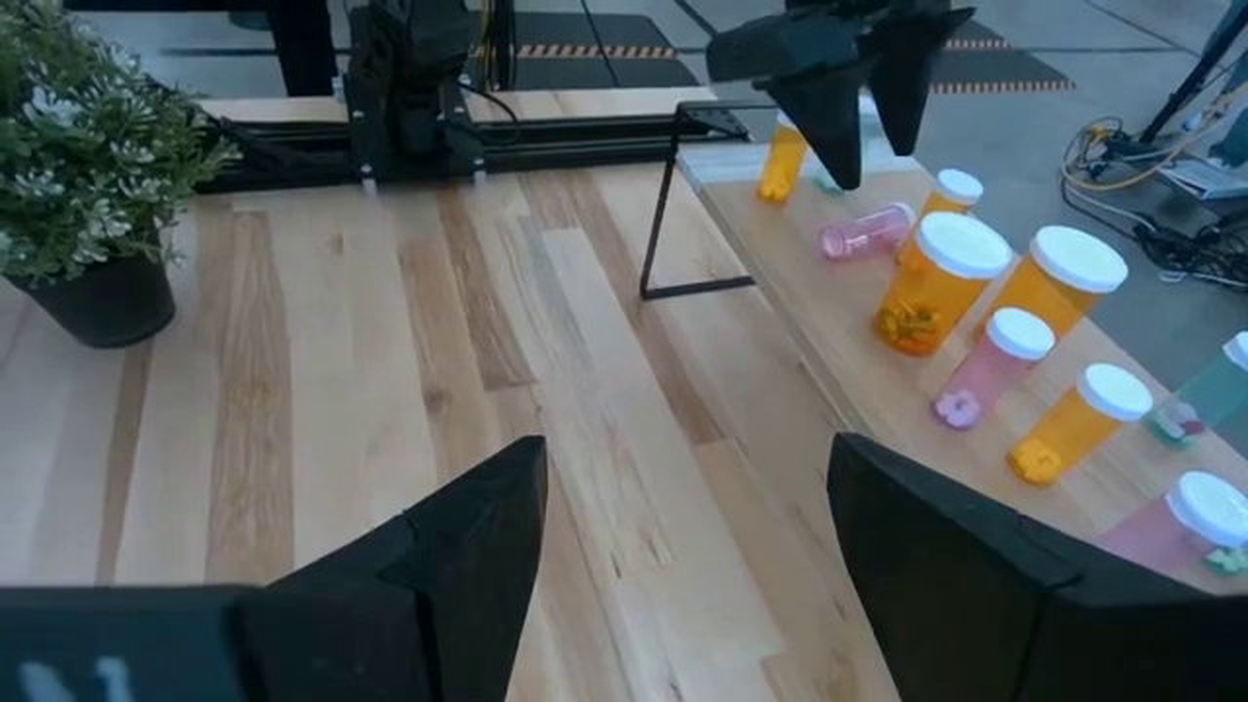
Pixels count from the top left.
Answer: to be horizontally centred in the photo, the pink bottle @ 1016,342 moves left.
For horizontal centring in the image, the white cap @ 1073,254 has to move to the left.
